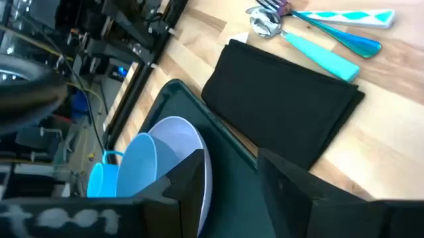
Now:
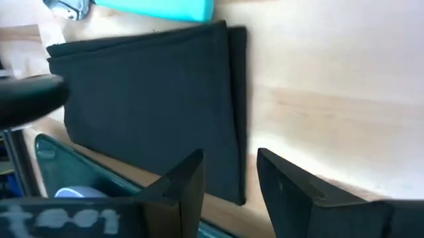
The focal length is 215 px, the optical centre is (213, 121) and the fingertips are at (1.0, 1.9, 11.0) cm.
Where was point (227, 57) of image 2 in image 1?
[344, 103]
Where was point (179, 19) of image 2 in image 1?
[332, 72]
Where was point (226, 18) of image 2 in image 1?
[358, 85]
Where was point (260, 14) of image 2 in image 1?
[377, 93]
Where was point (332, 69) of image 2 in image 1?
[405, 139]
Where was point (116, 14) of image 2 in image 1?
[289, 47]
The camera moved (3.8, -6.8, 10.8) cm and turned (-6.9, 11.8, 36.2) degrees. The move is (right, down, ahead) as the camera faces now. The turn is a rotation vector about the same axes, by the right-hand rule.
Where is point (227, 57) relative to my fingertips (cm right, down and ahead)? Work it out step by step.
Same point in image 1: (344, 103)
Lens distortion: small
Corrected for the turn = (344, 103) rotated by (6.9, -11.8, -36.2) degrees = (255, 23)
Disparity in y = 23 - 57 = -34 px
Pixels from centre = 23 - 121 = -98 px
Depth = (focal length * move down - pixels from centre * move ahead) / disparity = (215 * (-6.8) - (-98) * 10.8) / (-34) = (-1462 - (-1058.4)) / (-34) = -403.6 / (-34) = 11.9 cm
Right of the camera = (x - centre x) * depth / focal length = (227 - 213) * 11.9 / 215 = 0.8 cm
Down from the camera = (y - centre y) * depth / focal length = (57 - 121) * 11.9 / 215 = -3.5 cm
From the fingertips = (right, down, depth) - fingertips = (0.8, -3.5, 11.9) - (1.0, 1.9, 11.0) = (-0.2, -5.4, 0.9) cm
If I closed now, would that point be between the fingertips? no
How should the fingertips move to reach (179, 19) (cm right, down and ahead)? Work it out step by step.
Same point in image 1: (332, 72)
Lens distortion: small
Corrected for the turn = (332, 72) rotated by (6.9, -11.8, -36.2) degrees = (229, 2)
Disparity in x = 229 - 179 = 50 px
Pixels from centre = 229 - 213 = 16 px
Depth = (focal length * move right - pixels from centre * move ahead) / disparity = (215 * 3.8 - 16 * 10.8) / 50 = (817 - 172.8) / 50 = 644.2 / 50 = 12.9 cm
Right of the camera = (x - centre x) * depth / focal length = (179 - 213) * 12.9 / 215 = -2.0 cm
Down from the camera = (y - centre y) * depth / focal length = (19 - 121) * 12.9 / 215 = -6.1 cm
From the fingertips = (right, down, depth) - fingertips = (-2.0, -6.1, 12.9) - (1.0, 1.9, 11.0) = (-3.0, -8.0, 1.9) cm
If I closed now, would that point be between the fingertips? no
